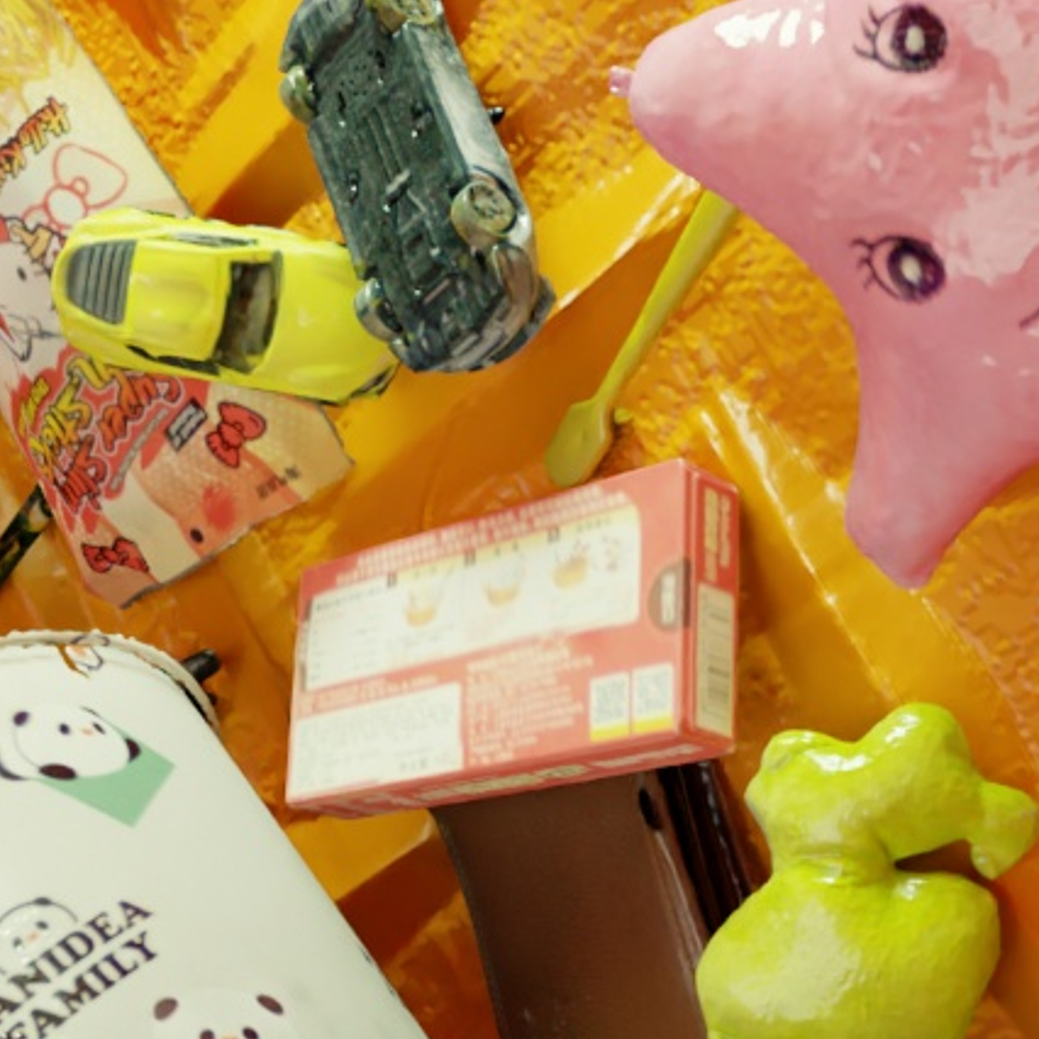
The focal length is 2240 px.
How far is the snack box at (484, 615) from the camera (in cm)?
62.5
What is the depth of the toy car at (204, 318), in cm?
64.7
